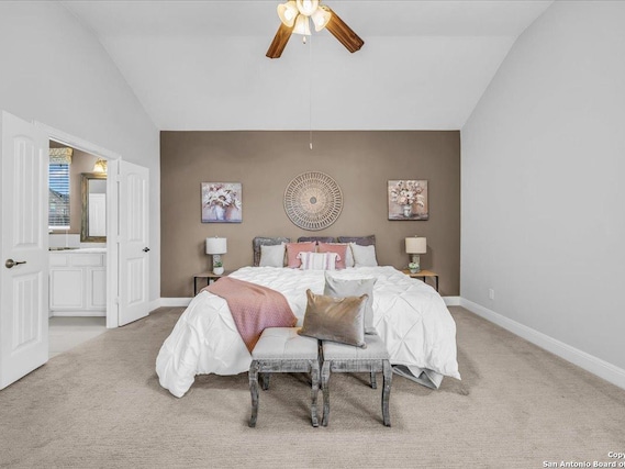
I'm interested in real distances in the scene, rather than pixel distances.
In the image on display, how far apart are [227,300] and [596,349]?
3.01 m

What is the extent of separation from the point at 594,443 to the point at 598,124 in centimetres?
234

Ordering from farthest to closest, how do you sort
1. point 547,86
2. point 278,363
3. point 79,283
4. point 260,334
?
point 79,283 → point 547,86 → point 260,334 → point 278,363

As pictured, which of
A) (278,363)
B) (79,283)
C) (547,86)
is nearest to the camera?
(278,363)

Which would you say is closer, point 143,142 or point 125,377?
point 125,377

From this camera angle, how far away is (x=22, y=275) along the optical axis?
8.67 ft

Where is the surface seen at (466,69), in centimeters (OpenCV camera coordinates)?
(195, -209, 410)

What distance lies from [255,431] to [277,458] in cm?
28

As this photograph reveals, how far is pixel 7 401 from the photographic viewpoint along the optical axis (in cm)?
229

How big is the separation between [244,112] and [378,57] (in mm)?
2007

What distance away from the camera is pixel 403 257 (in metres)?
5.05

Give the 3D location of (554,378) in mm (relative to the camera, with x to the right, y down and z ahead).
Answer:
(1912, 1137, 2543)

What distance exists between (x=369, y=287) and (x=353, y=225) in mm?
2701

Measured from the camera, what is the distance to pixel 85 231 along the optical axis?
16.6ft

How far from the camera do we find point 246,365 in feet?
8.06

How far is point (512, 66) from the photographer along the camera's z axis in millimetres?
3746

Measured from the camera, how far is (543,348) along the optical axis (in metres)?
3.17

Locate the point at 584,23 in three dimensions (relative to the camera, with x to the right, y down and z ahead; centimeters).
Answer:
(232, -179, 273)

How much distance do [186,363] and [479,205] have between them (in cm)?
409

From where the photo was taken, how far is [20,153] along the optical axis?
2.65 m

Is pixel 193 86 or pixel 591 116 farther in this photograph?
pixel 193 86

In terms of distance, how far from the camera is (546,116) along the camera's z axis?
317cm

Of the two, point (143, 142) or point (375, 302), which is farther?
point (143, 142)
